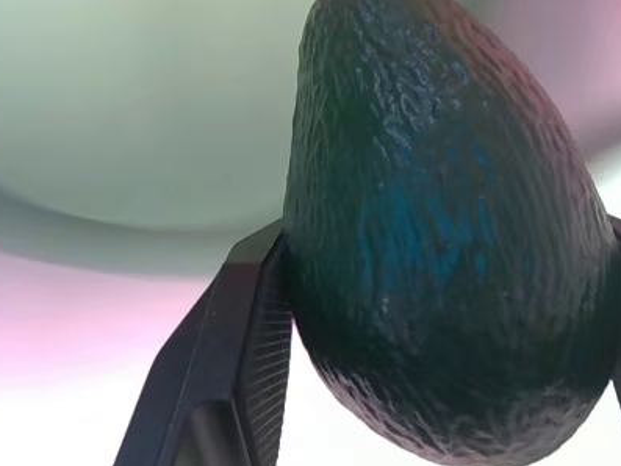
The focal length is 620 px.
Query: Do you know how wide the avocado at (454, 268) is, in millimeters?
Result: Edge to edge, the avocado at (454, 268) spans 59 millimeters.
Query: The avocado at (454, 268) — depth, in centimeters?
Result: The avocado at (454, 268) is at a depth of 9 centimeters.
